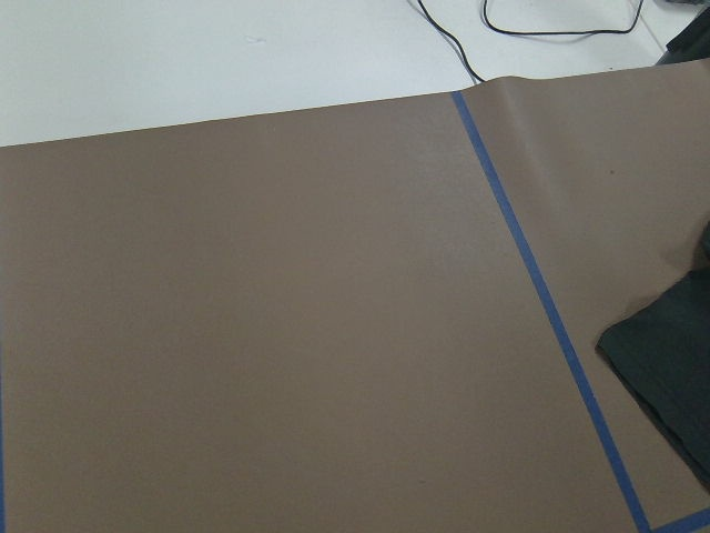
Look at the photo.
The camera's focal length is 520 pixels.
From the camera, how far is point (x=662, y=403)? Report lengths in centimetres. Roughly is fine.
39 cm

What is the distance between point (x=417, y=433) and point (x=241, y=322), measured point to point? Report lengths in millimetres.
149 mm

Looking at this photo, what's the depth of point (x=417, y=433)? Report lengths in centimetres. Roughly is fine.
36 cm

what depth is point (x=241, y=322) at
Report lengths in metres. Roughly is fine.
0.38 m

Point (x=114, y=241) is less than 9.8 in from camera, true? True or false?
False

